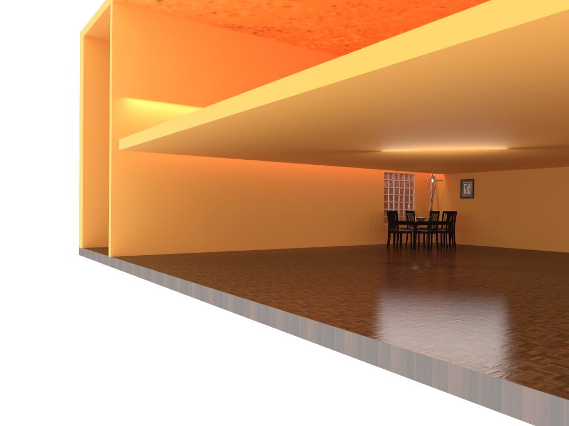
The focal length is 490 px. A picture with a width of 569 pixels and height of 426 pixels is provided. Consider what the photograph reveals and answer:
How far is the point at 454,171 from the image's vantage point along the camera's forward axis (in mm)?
11384

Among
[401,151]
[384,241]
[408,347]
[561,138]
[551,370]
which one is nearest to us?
[551,370]

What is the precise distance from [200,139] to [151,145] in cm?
107

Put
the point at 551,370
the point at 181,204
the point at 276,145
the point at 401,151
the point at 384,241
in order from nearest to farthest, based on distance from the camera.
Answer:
the point at 551,370 < the point at 276,145 < the point at 401,151 < the point at 181,204 < the point at 384,241

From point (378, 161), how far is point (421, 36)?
631cm

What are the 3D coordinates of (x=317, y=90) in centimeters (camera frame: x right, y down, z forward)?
(25, -92, 368)

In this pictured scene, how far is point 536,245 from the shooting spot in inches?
408

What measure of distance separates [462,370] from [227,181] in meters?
7.15

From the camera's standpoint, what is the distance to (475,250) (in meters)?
9.98

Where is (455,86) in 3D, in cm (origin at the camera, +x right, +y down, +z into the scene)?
(123, -91, 354)

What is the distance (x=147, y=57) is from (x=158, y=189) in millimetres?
2249

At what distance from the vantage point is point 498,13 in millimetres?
2433

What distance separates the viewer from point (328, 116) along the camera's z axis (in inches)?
187

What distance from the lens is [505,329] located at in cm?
341

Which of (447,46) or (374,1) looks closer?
(447,46)

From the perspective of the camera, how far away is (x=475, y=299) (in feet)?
14.9

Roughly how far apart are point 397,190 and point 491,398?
976cm

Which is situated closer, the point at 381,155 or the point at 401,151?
the point at 401,151

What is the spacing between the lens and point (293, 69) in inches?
399

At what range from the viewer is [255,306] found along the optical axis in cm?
433

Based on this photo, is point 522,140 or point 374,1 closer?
point 522,140

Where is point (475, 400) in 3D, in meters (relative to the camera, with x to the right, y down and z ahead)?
(0.98, 0.97, 2.53)

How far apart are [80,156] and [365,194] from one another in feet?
20.3
